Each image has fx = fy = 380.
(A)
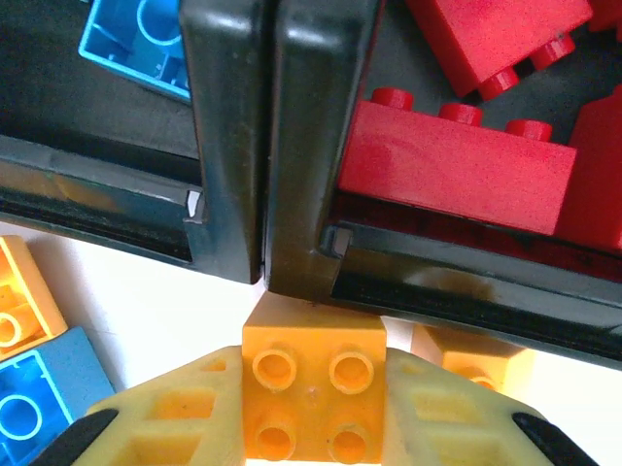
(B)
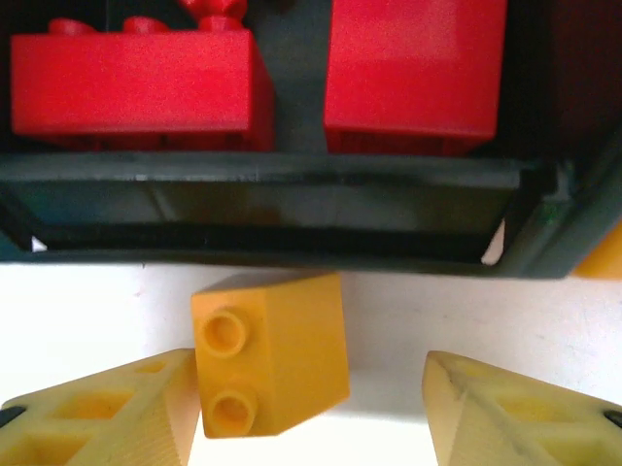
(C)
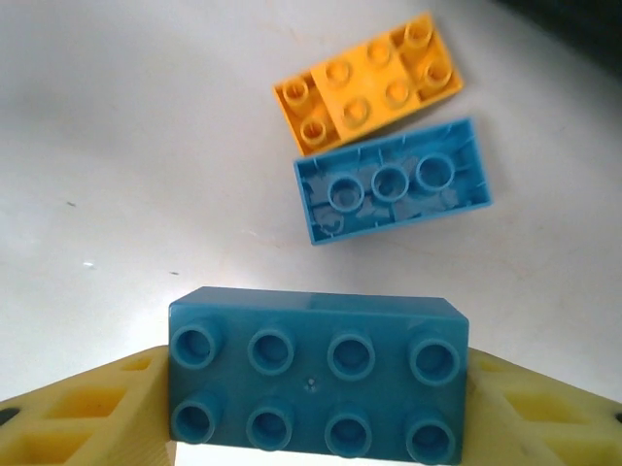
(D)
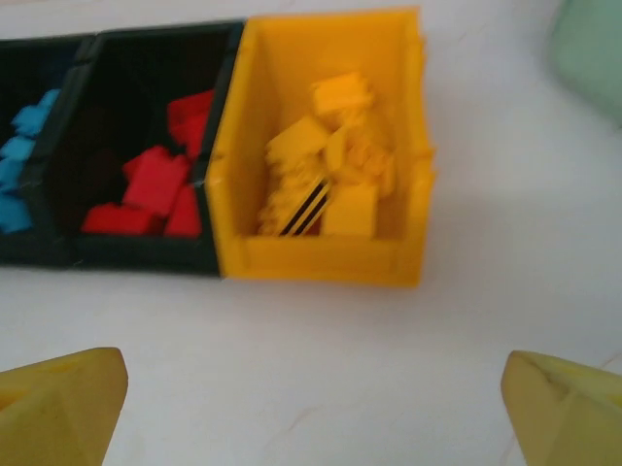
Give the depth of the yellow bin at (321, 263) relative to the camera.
about 9.0 inches
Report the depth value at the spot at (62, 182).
about 10.0 inches
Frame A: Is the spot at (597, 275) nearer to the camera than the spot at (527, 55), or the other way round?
the spot at (597, 275)
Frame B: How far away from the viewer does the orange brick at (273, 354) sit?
about 3.1 inches
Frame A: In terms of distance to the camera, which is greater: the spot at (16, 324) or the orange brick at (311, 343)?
the spot at (16, 324)
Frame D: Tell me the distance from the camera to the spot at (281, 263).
about 9.2 inches
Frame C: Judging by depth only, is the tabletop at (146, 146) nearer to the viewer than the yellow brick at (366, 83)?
nope
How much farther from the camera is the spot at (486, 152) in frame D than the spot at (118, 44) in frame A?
7.4 inches
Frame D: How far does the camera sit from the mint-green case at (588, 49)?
about 10.4 inches
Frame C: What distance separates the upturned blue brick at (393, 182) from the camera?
about 5.4 inches
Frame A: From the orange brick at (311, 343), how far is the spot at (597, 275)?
about 2.3 inches
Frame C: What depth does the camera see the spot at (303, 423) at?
about 3.1 inches
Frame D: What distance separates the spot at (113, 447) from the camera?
about 9.3 inches
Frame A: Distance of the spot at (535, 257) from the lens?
about 3.0 inches
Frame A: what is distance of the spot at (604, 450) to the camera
about 4.8 inches
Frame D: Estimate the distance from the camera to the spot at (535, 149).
about 11.0 inches
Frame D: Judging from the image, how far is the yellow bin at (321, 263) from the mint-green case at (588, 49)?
about 9.5 inches
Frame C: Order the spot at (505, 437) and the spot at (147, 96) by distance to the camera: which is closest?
the spot at (505, 437)
